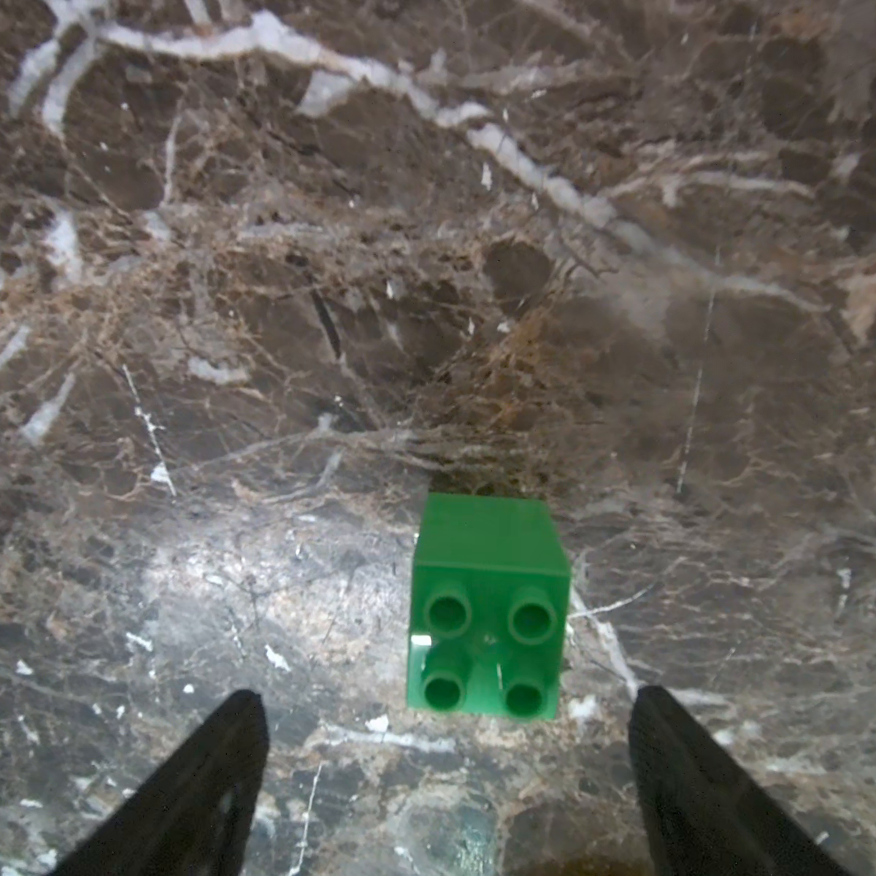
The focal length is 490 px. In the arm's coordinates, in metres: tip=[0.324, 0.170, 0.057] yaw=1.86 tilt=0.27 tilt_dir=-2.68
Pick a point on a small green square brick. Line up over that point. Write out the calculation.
Small green square brick: pixel (491, 570)
Going straight down, the gripper lands at: (452, 705)
Gap right in the image ≈ 0.008 m
Gap up in the image ≈ 0.026 m
Image right, in the arm's axes = (cos(yaw), sin(yaw)) = (cos(1.86), sin(1.86)) = (-0.285, 0.958)
Image up, in the arm's axes = (-sin(yaw), cos(yaw)) = (-0.958, -0.285)
Move = gap right × image right + gap up × image up = 0.008 × (-0.285, 0.958) + 0.026 × (-0.958, -0.285) = (-0.027, 0.000) m
Goal = tip + move = (0.324, 0.170) + (-0.027, 0.000) = (0.297, 0.170) m
Length of the move = √((-0.027)² + 0.000²) = 0.027 m
Lined up before moving (within 0.02 m)? 0.027 ≥ 0.02, so no
